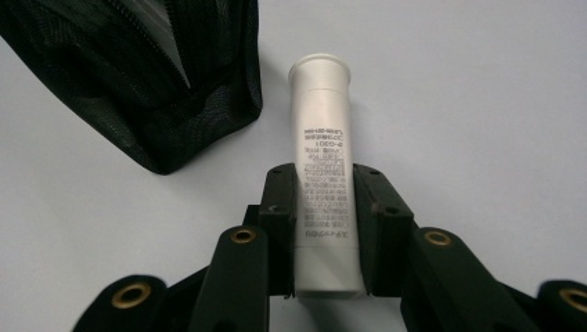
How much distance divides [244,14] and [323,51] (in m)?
0.074

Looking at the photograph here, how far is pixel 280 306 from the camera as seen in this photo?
0.097 meters

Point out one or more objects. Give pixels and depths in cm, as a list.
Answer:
- white tube (321, 151): 8.8 cm

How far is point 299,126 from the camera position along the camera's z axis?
93 mm

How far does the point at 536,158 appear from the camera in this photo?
12.4cm

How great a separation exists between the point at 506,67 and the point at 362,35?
76mm

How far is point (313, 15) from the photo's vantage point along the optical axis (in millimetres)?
180

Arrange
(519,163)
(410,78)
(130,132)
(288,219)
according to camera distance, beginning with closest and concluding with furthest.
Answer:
(288,219)
(130,132)
(519,163)
(410,78)

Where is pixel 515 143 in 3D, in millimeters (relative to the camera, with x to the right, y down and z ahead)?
(96, -10, 129)

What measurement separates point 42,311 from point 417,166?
0.143m

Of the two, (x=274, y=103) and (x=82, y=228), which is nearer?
(x=82, y=228)

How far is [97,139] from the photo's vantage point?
13.4cm

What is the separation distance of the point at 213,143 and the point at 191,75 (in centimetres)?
4.0

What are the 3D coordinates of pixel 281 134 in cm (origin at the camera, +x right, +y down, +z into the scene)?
(-0.5, -1.4, 13.3)

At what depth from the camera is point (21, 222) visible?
0.113 meters

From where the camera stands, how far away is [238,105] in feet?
0.415

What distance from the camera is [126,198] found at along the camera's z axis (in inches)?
4.63

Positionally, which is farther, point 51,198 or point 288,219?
point 51,198
